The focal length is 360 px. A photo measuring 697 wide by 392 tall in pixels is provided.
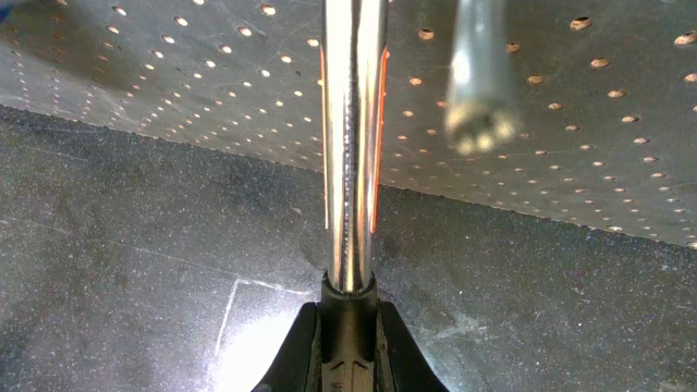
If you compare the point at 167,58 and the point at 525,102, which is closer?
the point at 525,102

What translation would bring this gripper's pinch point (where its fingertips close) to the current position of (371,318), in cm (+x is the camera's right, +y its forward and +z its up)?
(0.6, -1.3, 0.2)

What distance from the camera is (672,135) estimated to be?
5.14 inches

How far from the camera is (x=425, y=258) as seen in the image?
262 millimetres

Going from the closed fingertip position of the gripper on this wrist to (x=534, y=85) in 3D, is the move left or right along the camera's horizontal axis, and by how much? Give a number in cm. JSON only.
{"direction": "right", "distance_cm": 6.5}

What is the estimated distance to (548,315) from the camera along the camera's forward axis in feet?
0.811

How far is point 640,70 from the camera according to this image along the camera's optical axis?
0.105 metres

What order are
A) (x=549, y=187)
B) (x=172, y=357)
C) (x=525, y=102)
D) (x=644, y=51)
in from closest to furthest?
1. (x=644, y=51)
2. (x=525, y=102)
3. (x=549, y=187)
4. (x=172, y=357)

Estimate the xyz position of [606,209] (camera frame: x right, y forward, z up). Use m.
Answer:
(0.157, 0.214, -0.006)

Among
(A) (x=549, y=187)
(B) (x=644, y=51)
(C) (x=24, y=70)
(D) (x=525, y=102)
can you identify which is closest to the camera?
(B) (x=644, y=51)

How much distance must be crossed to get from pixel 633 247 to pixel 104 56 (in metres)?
0.347

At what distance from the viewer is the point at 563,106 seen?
130 mm

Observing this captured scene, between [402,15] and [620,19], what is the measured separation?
5.7 centimetres

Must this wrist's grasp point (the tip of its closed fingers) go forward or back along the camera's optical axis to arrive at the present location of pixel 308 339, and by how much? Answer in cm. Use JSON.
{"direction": "back", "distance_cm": 2.3}

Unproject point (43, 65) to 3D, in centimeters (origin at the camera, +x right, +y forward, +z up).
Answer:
(-18.0, 21.0, 7.9)

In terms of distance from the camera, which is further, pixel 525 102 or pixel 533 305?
pixel 533 305

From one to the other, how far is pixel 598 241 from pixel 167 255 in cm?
32.2

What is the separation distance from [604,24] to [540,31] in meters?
0.015

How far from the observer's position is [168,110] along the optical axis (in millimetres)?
231

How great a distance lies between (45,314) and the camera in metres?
0.283

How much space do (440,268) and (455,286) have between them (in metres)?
0.017

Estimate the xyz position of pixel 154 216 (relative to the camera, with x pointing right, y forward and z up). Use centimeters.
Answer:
(-15.6, 28.8, -1.3)

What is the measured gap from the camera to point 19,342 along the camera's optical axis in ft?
0.924

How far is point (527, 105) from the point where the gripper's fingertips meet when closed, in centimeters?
10.2

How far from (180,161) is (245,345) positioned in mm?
157

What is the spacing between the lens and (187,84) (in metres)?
0.187

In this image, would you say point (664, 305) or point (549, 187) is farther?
point (664, 305)
